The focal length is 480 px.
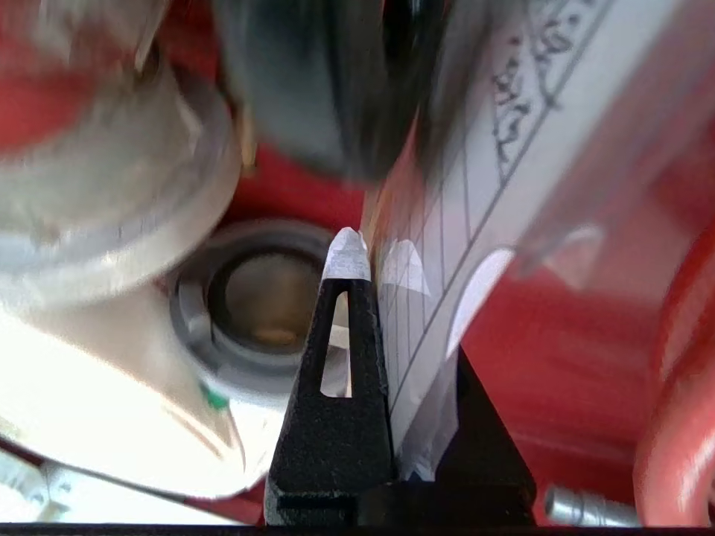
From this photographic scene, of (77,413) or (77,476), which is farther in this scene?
(77,476)

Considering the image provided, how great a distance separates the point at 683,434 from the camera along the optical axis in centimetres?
13.2

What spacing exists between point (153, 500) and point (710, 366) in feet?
1.27

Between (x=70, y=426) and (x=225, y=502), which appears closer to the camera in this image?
(x=70, y=426)

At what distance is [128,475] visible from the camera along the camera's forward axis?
333mm

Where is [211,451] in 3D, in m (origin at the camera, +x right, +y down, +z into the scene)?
(-0.085, 0.106, 0.271)

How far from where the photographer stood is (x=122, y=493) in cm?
36.6

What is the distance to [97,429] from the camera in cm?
26.3

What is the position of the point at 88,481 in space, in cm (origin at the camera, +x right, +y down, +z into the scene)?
(-21.4, 16.9, 36.5)

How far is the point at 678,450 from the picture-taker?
0.14 meters

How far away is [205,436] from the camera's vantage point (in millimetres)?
253

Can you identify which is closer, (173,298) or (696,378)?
(696,378)

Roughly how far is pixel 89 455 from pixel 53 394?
0.335 ft

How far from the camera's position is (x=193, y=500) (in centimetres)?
38.3

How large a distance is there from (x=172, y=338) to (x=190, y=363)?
15 mm

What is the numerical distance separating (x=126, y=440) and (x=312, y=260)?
156 mm

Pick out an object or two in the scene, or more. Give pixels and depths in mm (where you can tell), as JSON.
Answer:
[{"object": "metal hose coupling", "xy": [259, 298], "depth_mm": 241}, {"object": "grey-rimmed fitting", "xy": [73, 208]}, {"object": "inspection card", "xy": [483, 187]}]

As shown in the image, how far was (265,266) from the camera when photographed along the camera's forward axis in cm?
24.5
